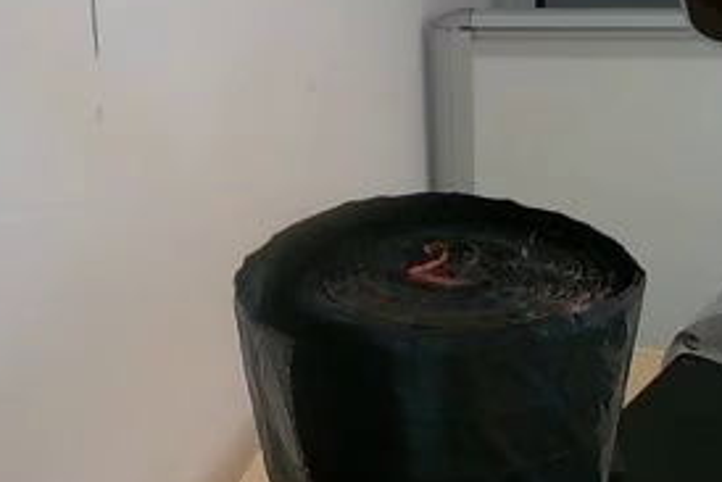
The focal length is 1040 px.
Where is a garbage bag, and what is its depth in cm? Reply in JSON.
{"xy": [446, 422], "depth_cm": 11.9}
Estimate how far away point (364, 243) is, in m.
0.139
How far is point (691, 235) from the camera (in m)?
0.879
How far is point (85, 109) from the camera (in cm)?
42.2
